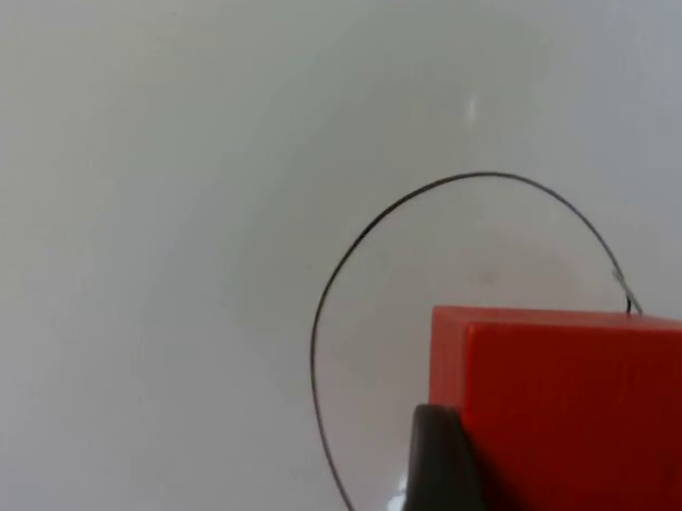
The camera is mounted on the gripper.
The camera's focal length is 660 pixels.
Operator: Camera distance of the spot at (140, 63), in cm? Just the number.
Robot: 17.4
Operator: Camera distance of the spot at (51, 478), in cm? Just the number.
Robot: 17.6
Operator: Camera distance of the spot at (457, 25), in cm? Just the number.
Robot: 17.2
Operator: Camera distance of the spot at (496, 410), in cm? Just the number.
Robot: 10.5
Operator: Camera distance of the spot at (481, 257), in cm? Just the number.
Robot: 17.1
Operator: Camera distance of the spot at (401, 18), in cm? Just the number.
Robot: 17.2
